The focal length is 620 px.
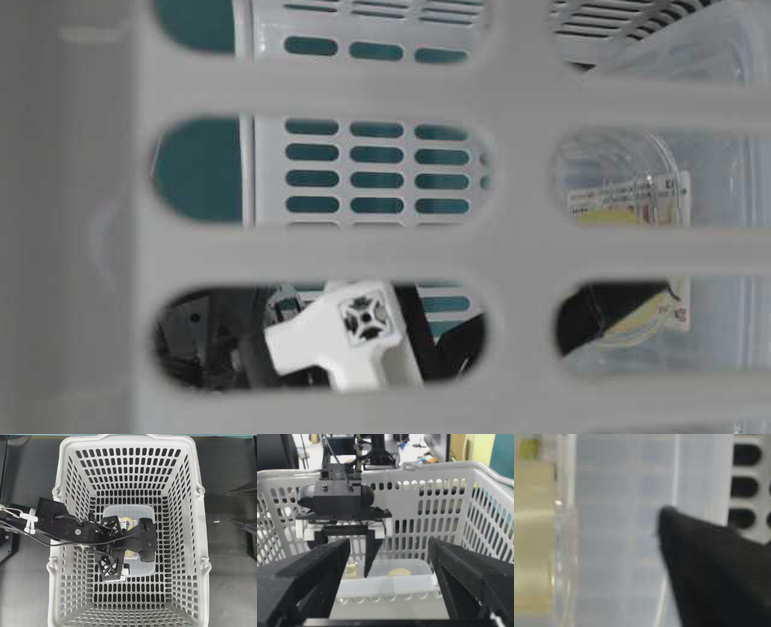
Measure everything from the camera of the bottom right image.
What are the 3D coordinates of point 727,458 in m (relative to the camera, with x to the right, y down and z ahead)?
(0.026, -0.022, 0.196)

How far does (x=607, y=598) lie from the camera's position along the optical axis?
0.211 meters

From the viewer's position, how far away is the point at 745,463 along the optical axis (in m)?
0.284

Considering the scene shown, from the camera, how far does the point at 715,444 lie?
19.5 centimetres

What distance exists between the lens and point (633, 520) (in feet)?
0.663

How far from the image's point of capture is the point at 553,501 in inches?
6.04

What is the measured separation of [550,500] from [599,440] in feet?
0.149

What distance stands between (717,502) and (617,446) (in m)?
0.036

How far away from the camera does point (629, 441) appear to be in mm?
193

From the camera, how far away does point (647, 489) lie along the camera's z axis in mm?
199

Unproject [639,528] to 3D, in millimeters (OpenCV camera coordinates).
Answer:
(-1, -1, 203)

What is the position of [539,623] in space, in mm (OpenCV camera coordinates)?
(-35, 31, 209)

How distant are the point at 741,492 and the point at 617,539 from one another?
100mm

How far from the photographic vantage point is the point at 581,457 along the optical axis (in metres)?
0.193

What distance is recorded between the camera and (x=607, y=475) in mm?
196
